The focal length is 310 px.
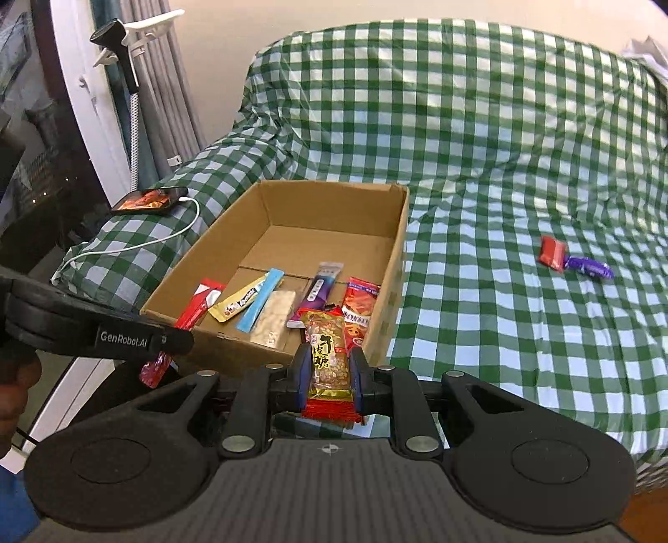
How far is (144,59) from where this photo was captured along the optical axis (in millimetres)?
629

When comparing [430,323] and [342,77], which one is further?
[342,77]

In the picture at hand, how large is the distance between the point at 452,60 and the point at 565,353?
66.6 centimetres

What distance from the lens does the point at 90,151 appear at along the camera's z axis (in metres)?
0.862

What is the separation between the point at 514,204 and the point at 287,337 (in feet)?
1.927

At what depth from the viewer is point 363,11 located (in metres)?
0.627

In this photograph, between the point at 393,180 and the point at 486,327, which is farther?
the point at 393,180

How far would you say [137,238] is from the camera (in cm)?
43.2

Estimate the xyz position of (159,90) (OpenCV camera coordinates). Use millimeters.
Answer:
(-590, -656, 816)

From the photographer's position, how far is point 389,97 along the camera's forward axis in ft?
2.177

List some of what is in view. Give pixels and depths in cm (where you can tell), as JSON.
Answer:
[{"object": "open cardboard box", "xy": [401, 234], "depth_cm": 38.9}, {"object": "phone", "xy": [148, 201], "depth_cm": 48.6}, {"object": "red packet", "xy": [552, 252], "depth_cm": 48.4}, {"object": "clip stand", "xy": [152, 21]}, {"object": "peanut candy bar", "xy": [328, 351], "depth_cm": 13.5}]

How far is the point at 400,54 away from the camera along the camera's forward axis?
23.64 inches

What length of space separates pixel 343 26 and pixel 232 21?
1.441ft

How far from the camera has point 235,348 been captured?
29.9 cm

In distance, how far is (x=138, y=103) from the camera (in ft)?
2.253

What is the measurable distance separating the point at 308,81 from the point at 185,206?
47.6 centimetres

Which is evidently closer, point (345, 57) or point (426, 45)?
point (426, 45)

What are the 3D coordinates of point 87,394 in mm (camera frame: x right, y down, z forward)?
(-940, 443, 877)
